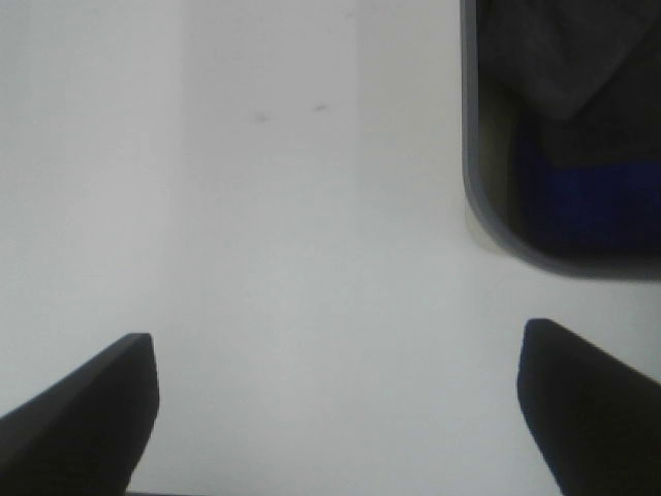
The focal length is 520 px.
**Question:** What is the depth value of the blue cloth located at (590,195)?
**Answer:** About 0.386 meters

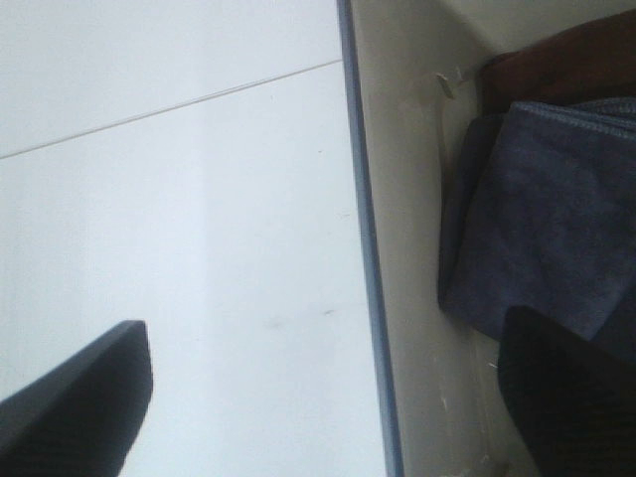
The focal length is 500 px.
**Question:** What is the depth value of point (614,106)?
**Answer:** About 0.355 meters

